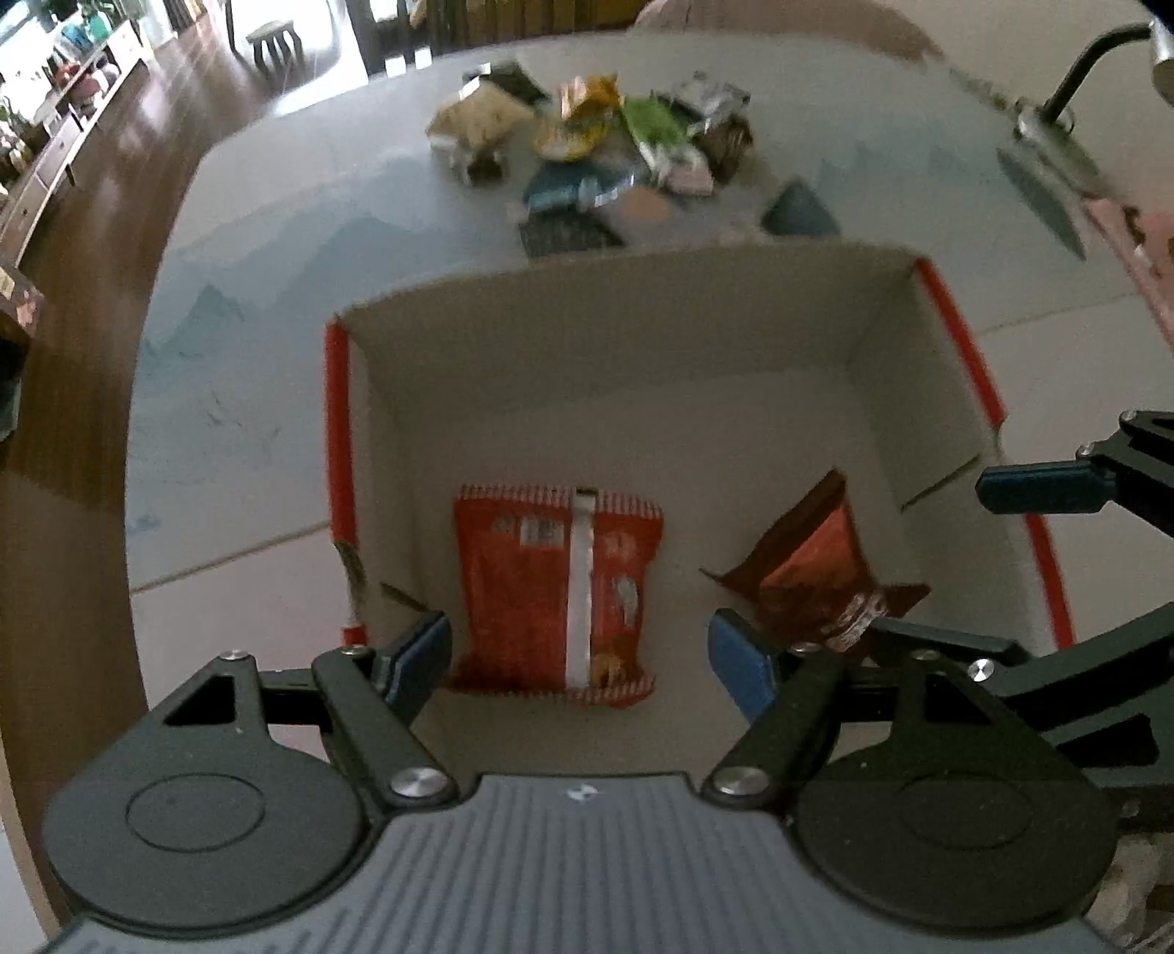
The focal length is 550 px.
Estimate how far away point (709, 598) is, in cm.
27.4
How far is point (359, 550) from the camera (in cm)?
17.5
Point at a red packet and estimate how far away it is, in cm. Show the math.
Pixel: (557, 587)
Edge pixels: (462, 586), (644, 601)
Size in pixels = sqrt((644 - 462)**2 + (601 - 586)**2) = 183 px
Actual size ~ 8.2 cm
Distance = focal length * actual size / size in pixels = 550 * 8.2 / 183 = 24.6 cm
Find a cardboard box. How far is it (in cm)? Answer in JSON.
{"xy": [866, 382], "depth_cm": 30.1}
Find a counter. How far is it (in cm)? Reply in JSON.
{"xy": [308, 243], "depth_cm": 35.1}
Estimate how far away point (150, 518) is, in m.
0.28
